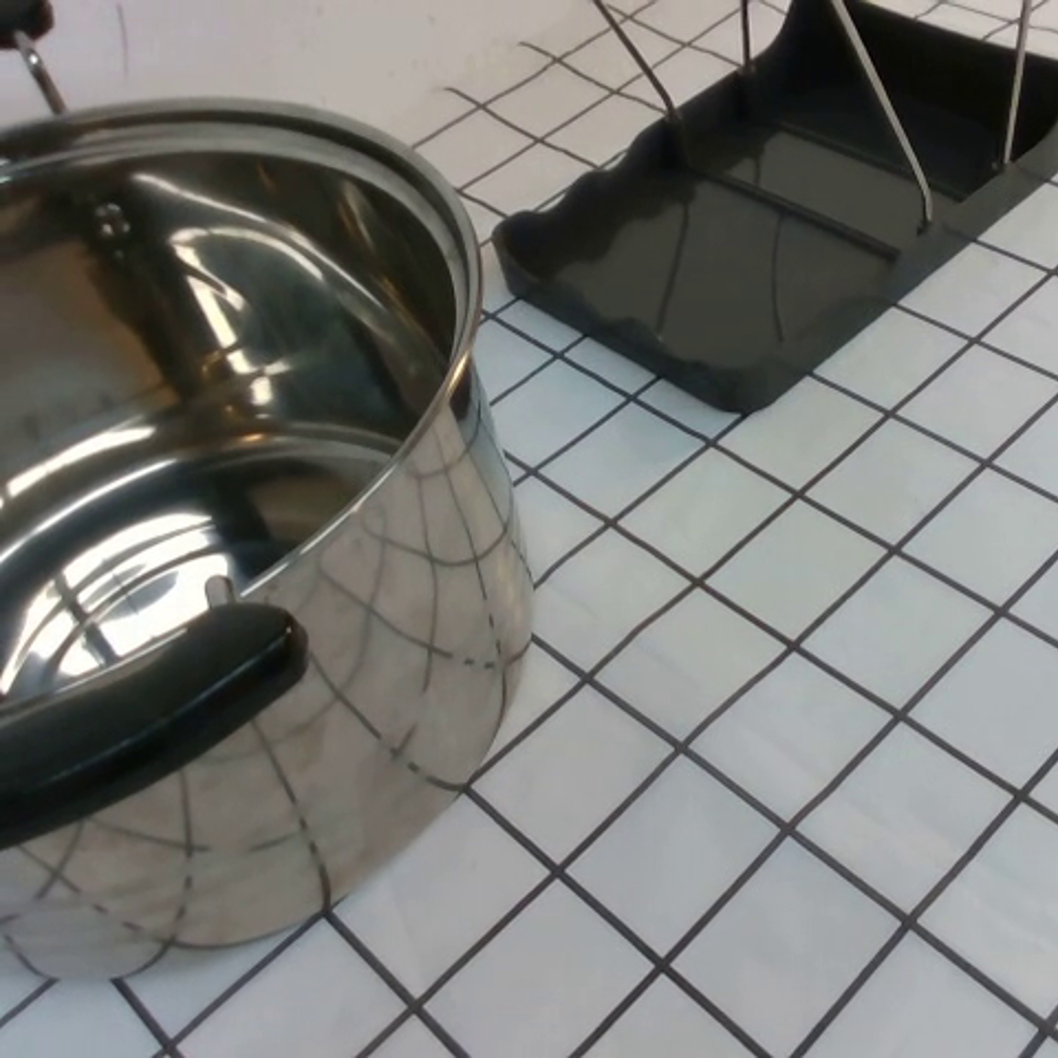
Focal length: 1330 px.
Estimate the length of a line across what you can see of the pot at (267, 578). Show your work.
Real size ≈ 23.5 cm
Edges: (265, 106), (265, 933)
Size in pixels = 933 - 106 = 827 px
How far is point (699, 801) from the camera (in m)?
0.37
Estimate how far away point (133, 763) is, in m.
0.22
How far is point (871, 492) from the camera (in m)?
0.44
